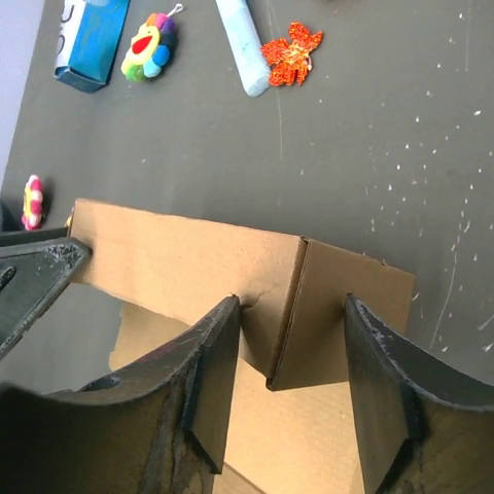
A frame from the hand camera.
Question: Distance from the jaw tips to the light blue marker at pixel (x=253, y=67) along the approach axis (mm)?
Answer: Estimated 204 mm.

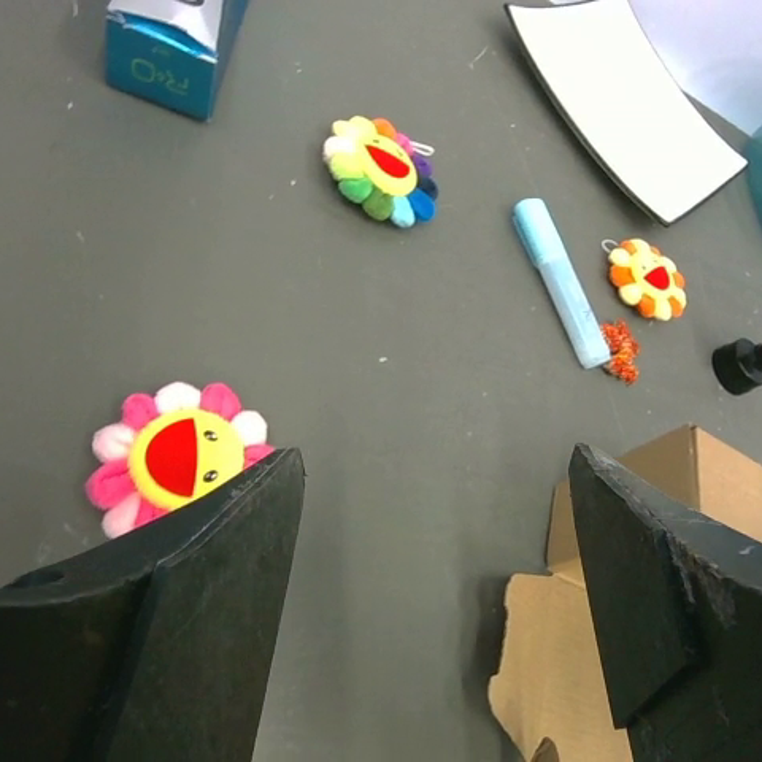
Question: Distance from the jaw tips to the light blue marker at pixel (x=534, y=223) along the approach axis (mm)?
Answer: Estimated 256 mm.

